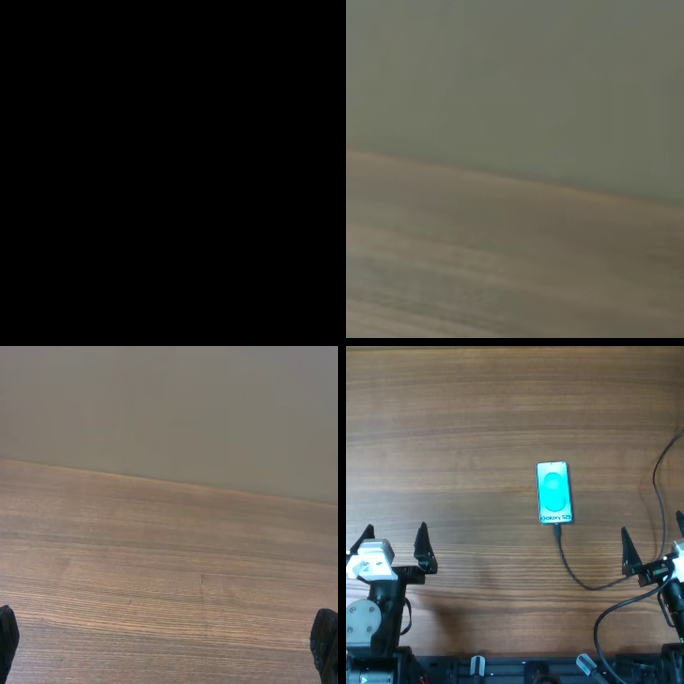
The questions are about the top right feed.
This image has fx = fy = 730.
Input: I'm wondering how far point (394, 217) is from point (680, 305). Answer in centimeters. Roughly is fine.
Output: 23 cm
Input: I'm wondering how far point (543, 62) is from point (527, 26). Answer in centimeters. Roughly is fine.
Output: 3 cm
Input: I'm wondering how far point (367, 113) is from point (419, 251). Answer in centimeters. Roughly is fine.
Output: 20 cm
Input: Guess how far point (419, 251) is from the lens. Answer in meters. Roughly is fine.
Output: 0.52 m
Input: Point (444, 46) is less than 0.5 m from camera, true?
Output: no
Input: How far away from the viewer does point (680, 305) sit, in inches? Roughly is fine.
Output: 19 in
